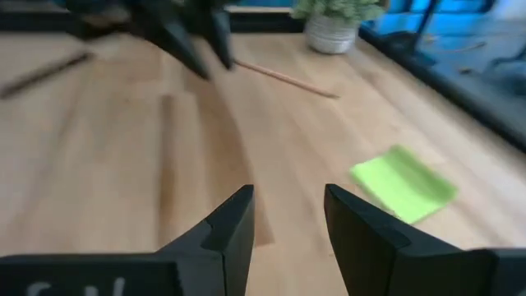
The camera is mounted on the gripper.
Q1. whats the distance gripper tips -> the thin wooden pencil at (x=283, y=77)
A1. 32.0 cm.

